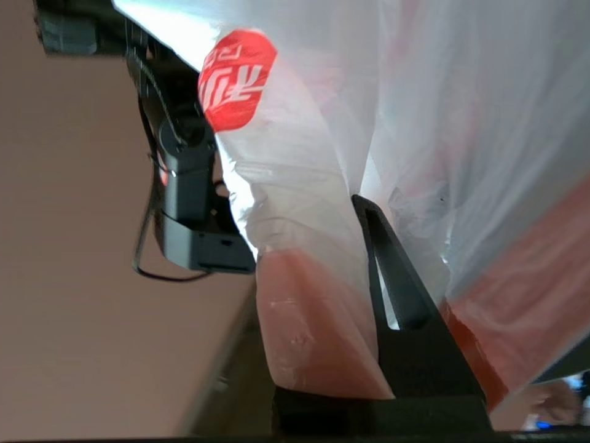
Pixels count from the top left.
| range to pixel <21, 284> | 24.5 inches |
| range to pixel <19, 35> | 22.7 inches |
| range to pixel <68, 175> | 24.6 inches |
